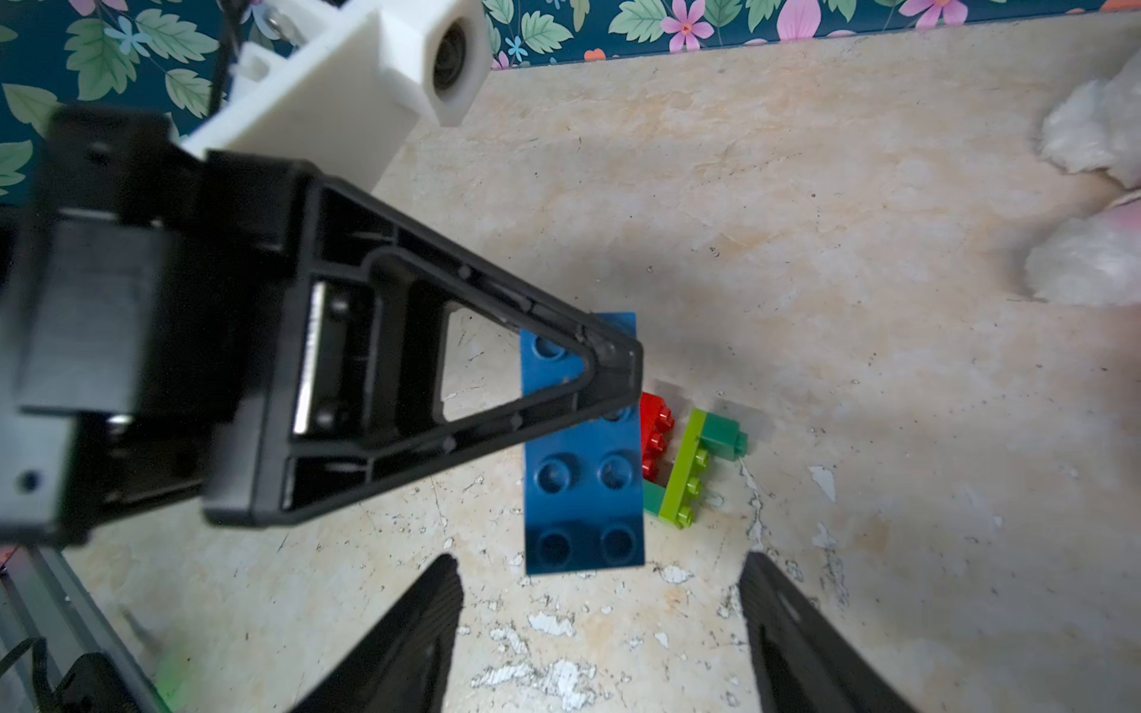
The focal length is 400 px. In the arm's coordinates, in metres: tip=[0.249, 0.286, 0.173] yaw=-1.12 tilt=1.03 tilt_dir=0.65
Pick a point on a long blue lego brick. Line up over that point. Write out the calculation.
Long blue lego brick: at (584, 486)
Spot straight below the gripper: (605, 578)
Gap right in the image ~ -0.004 m
Gap up in the image ~ 0.021 m
Image right, in the arm's axes = (cos(yaw), sin(yaw)) = (cos(-1.12), sin(-1.12)) = (0.436, -0.900)
Image up, in the arm's axes = (-sin(yaw), cos(yaw)) = (0.900, 0.436)
Move = gap right * image right + gap up * image up = -0.004 * (0.436, -0.900) + 0.021 * (0.900, 0.436) = (0.017, 0.013) m
Target = tip + move = (0.249, 0.286) + (0.017, 0.013) = (0.266, 0.299) m
Distance to move = sqrt(0.017**2 + 0.013**2) = 0.021 m
Lined up to begin with (within 0.02 m)? 0.021 >= 0.02, so no
